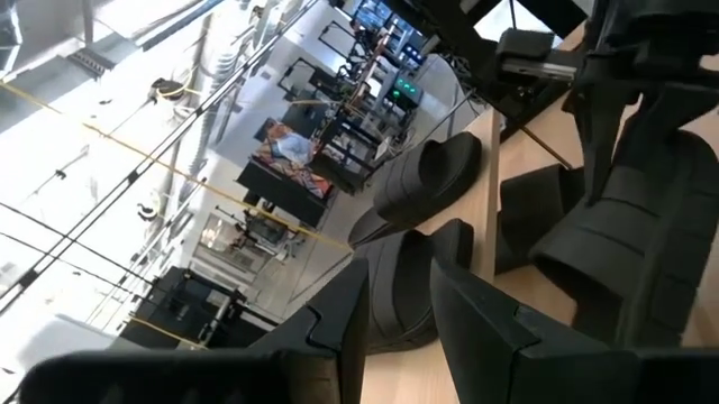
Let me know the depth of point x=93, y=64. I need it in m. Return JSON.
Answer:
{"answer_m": 2.999}
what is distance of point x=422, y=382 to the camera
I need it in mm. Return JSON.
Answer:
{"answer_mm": 273}
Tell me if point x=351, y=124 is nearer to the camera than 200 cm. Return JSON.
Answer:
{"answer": false}
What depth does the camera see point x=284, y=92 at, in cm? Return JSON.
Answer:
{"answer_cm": 456.0}
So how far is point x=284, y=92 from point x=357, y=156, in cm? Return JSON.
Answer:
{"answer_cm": 121.6}
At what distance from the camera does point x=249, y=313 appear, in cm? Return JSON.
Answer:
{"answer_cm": 306.6}
